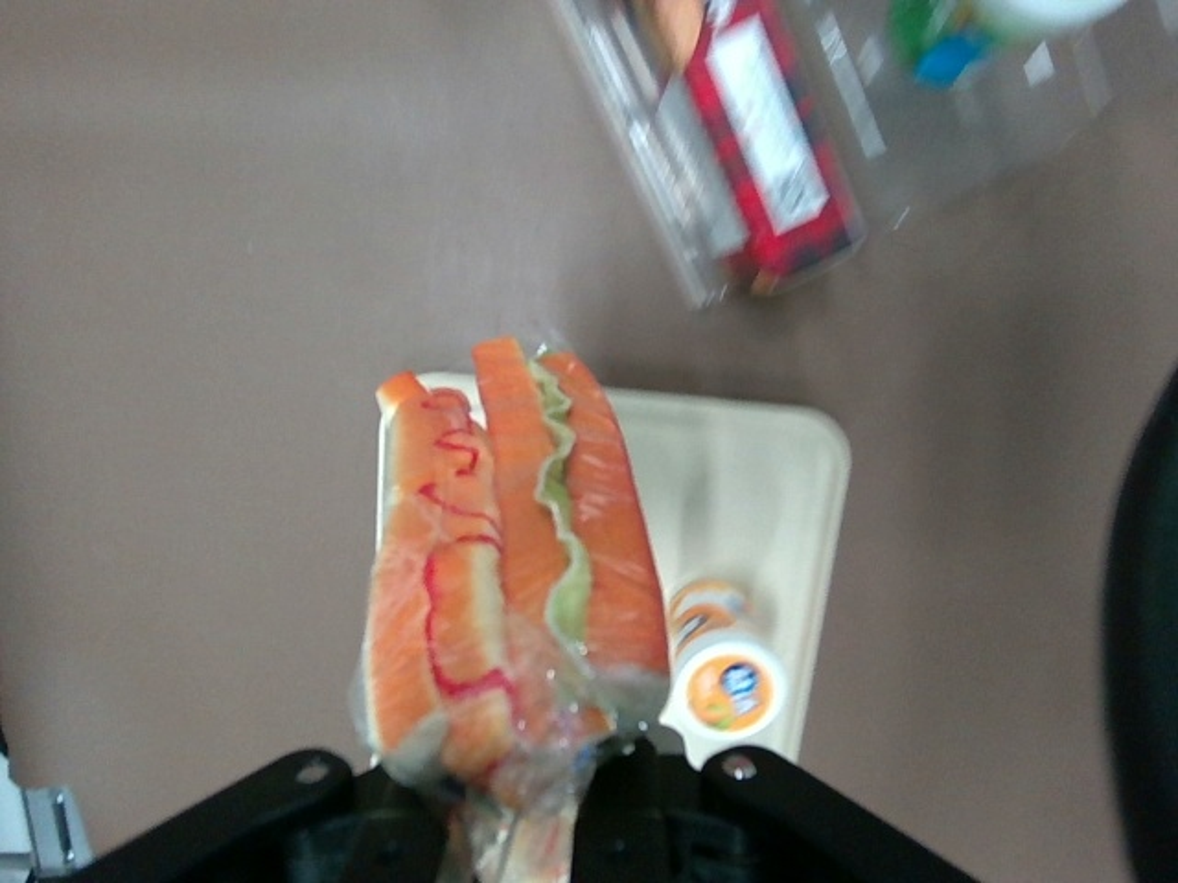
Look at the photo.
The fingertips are 261 mm off the tabletop.
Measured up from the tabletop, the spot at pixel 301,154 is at 0 mm.
